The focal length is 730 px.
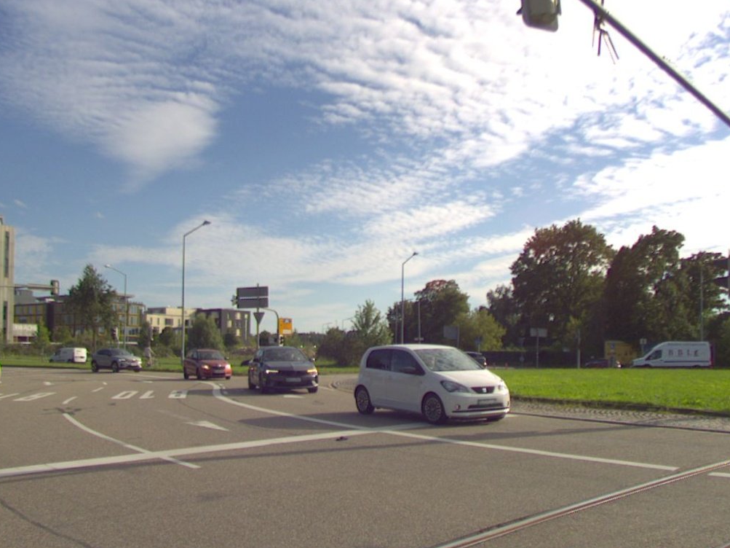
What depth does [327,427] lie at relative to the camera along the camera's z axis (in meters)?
12.8

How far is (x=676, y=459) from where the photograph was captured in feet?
30.6

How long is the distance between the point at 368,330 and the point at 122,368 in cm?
3187

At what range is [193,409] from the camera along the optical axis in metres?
17.0

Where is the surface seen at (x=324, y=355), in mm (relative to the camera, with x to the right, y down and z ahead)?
(-4113, 7931, 71975)

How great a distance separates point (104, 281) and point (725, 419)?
73.6 m

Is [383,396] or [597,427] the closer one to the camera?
[597,427]

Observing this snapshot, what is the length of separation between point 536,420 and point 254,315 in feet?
94.1

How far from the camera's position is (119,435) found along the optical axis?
11618mm

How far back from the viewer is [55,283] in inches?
1857

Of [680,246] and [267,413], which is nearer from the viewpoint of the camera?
[267,413]

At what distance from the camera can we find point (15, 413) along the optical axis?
52.1 ft

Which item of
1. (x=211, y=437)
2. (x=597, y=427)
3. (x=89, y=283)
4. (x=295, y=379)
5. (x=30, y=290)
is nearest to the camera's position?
(x=211, y=437)

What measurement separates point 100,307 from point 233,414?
66981 mm

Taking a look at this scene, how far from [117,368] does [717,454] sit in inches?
1683

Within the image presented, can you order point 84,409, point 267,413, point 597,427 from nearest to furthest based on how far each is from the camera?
point 597,427, point 267,413, point 84,409

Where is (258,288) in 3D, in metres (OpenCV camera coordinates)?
(-6.09, 0.80, 41.09)

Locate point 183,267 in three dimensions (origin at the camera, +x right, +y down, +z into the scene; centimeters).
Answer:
(-1325, -41, 5204)

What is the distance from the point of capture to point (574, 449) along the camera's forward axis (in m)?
10.1

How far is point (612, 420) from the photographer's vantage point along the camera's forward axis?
13.8m

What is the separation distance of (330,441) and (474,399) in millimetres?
3843

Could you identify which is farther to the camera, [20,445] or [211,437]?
[211,437]

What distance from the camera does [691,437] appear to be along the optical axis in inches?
456
